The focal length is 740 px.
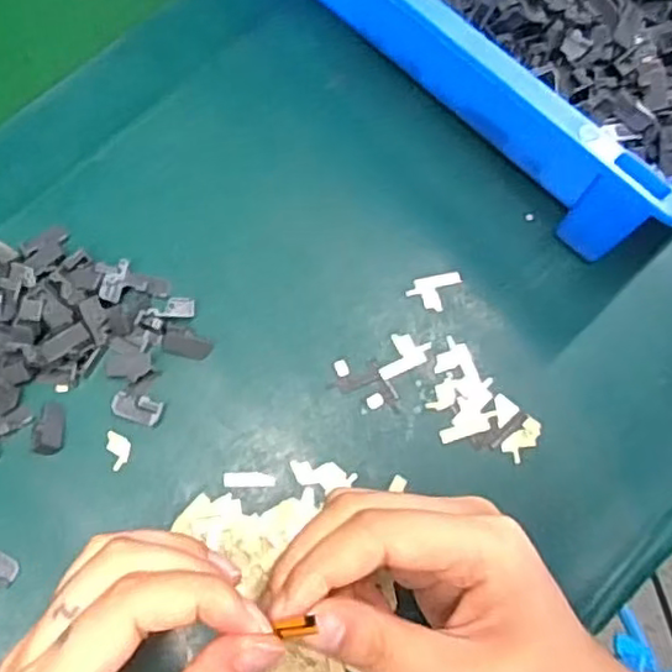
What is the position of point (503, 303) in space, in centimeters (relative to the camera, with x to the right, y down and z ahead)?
(7.7, -1.7, 36.9)

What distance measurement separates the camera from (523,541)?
0.865 ft

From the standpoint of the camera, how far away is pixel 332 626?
0.805 feet

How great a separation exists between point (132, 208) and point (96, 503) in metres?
0.14

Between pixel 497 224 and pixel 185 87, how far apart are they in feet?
0.57

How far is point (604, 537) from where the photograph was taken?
1.105ft

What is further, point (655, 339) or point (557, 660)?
point (655, 339)

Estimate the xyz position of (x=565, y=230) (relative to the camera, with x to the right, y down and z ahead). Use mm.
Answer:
(105, -52, 368)

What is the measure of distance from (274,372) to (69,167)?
0.485ft

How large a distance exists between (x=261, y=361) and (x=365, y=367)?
0.05 m

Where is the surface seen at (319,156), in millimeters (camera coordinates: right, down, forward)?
(-10, -92, 373)

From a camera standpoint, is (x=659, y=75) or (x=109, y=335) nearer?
(x=109, y=335)

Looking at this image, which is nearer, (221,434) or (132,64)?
(221,434)

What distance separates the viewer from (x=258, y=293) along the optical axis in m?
0.35

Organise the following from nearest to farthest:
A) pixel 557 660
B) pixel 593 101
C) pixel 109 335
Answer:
1. pixel 557 660
2. pixel 109 335
3. pixel 593 101

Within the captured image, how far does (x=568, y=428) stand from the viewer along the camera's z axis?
13.92 inches

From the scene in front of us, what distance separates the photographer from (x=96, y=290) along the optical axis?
1.080 ft

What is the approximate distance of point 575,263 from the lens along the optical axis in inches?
14.87

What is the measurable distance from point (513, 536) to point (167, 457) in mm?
148

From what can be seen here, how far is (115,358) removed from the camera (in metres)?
0.33

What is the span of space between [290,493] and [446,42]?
0.689ft

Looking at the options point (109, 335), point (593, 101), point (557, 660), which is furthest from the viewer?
point (593, 101)

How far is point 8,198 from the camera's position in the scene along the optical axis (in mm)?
347
